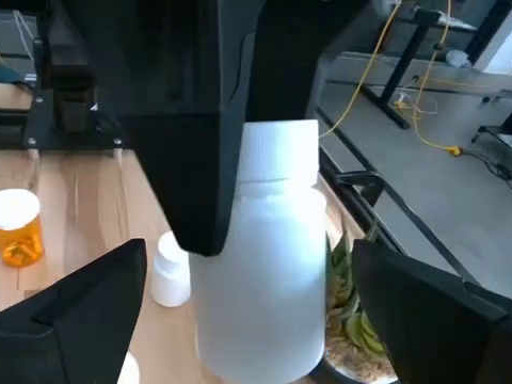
Query: If the white pill bottle @ [256, 283] and the round white cap @ [10, 208] traded places, would the round white cap @ [10, 208] then be on the left or right of the white pill bottle @ [256, 283] in the photo?
Result: right
Query: With the camera held level facing north, which way from centre lies the round white cap @ [10, 208], east or west?
Result: west
Query: Which would a lidar pulse from the camera bounce back from later: the round white cap @ [10, 208] or the white pill bottle @ [256, 283]?
Result: the round white cap
Query: Which wording, closer to or farther from, turns 'the round white cap @ [10, 208] is ___ the lens than the white pill bottle @ [256, 283]' into an incorrect statement?
Result: closer to
